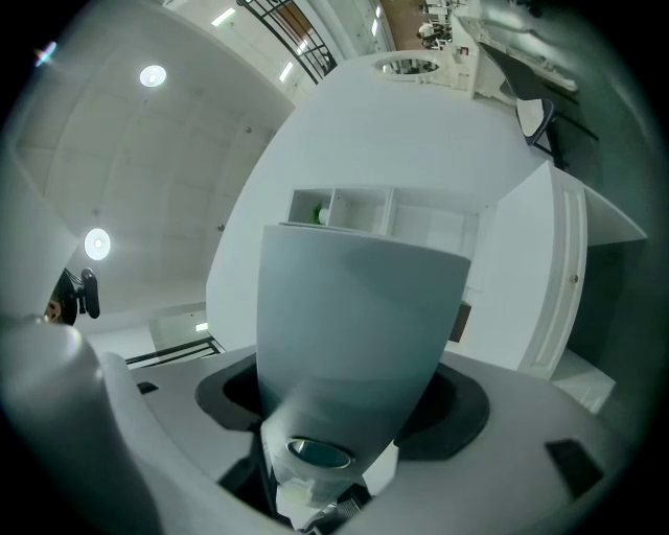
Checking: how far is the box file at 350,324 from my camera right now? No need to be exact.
6 centimeters.
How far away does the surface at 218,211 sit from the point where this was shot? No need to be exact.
320 centimeters.
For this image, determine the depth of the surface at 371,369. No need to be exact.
6 centimeters.
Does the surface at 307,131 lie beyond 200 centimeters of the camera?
No.
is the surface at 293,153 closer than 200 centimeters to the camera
Yes.
